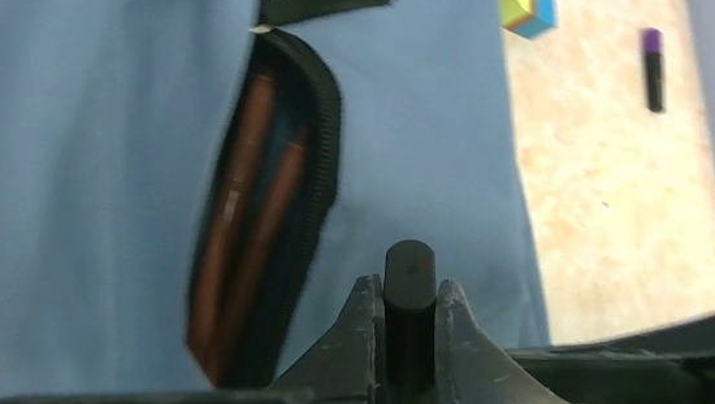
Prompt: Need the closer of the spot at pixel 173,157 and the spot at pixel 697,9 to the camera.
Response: The spot at pixel 173,157.

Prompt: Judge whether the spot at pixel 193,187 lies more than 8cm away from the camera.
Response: Yes.

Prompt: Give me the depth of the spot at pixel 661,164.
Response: 65.2cm.

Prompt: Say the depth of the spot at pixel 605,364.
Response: 16.9cm.

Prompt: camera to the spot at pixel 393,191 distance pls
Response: 19.1cm.

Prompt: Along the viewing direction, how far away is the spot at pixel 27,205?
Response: 18.9cm.

